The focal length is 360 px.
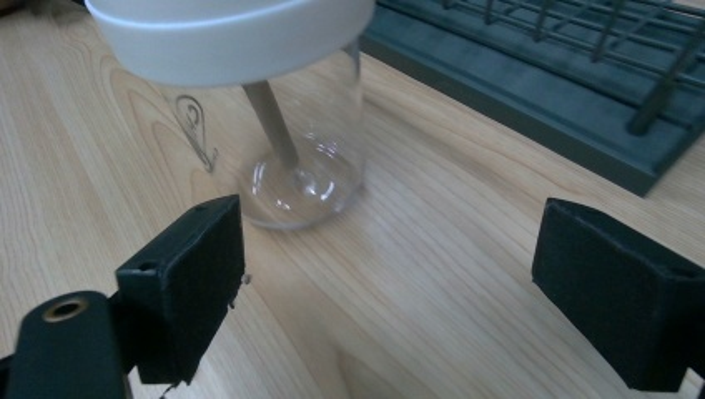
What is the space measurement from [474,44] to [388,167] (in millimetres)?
105

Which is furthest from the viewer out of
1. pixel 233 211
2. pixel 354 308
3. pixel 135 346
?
pixel 354 308

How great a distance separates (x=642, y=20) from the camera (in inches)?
7.78

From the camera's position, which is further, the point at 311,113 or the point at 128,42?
the point at 311,113

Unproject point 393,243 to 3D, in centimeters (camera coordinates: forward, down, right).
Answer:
(15.9, 2.0, 1.8)

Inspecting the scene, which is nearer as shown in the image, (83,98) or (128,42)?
(128,42)

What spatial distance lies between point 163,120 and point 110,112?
4.4cm

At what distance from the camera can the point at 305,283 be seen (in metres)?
0.151

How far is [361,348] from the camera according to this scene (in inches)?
5.22

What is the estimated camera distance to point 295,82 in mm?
105

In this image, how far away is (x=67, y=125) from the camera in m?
0.235

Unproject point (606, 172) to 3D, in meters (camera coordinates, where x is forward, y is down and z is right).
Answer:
(0.171, -0.013, 0.121)

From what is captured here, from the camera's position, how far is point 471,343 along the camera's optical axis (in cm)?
13.1

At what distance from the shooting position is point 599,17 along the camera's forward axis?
21.7 cm

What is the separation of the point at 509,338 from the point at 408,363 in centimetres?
3.8

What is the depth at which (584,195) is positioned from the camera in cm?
16.7

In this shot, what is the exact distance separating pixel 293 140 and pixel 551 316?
11.4 cm

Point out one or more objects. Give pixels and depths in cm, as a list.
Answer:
- jar (285, 108): 11.2 cm
- basket (572, 75): 19.1 cm
